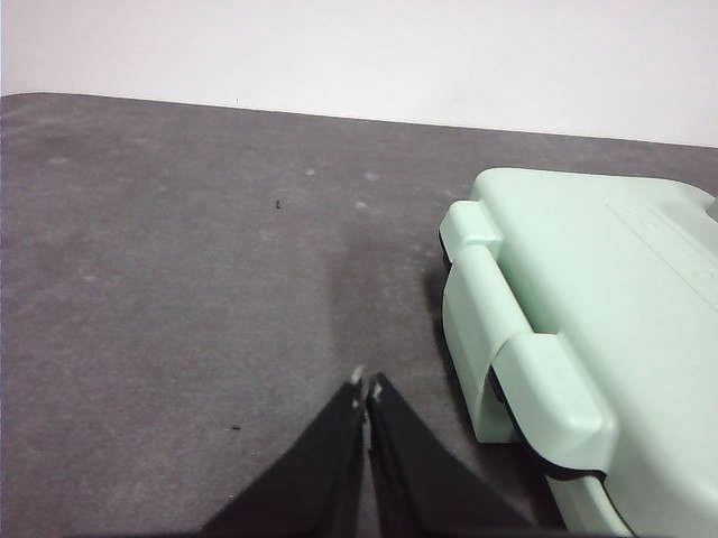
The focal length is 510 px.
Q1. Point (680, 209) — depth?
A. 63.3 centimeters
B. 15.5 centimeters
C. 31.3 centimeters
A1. C

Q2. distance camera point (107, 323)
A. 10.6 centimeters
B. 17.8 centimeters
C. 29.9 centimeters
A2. C

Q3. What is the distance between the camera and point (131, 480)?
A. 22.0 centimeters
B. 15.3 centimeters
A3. A

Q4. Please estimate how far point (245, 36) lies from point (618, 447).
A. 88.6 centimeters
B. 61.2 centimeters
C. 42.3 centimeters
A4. B

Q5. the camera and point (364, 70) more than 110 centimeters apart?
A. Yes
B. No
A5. B

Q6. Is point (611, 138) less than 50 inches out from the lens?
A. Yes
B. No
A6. A

